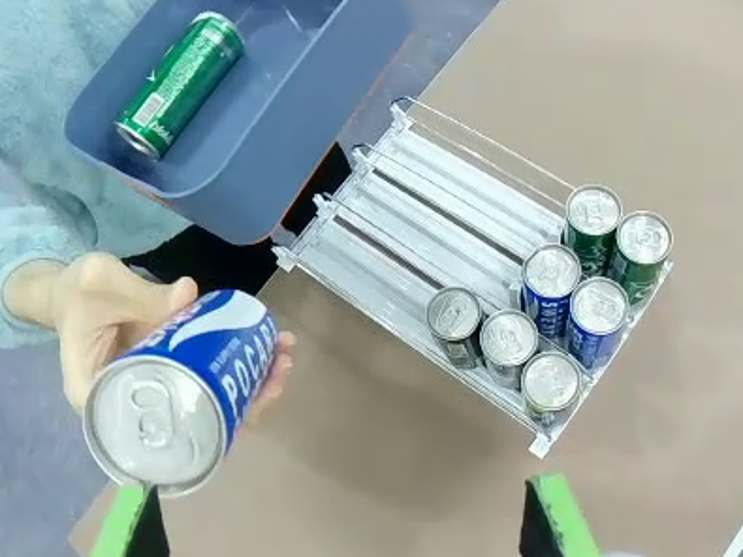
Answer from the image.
Along its longest axis, how long is the green can @ (198, 61) (m)?
Answer: 0.15
From where this photo was taken, how far away is the green can @ (198, 61) (m)?
Answer: 0.61
What is the distance between the camera and the dark can @ (599, 300) (m)?
Answer: 0.56
In three-dimensional space, how far apart are the dark can @ (599, 300) and the blue bin @ (318, 74) (m)?
Answer: 0.31
